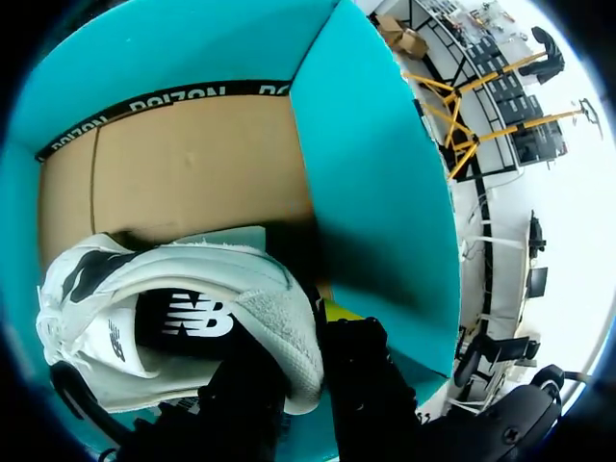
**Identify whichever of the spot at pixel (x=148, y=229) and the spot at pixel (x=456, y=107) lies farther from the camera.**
the spot at pixel (x=456, y=107)

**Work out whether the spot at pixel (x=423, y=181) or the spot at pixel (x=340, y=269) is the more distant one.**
the spot at pixel (x=340, y=269)

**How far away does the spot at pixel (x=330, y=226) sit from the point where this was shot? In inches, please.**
around 7.4 in

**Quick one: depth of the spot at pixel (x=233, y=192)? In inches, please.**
around 7.3 in

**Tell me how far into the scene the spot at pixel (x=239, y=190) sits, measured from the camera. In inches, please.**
around 7.4 in

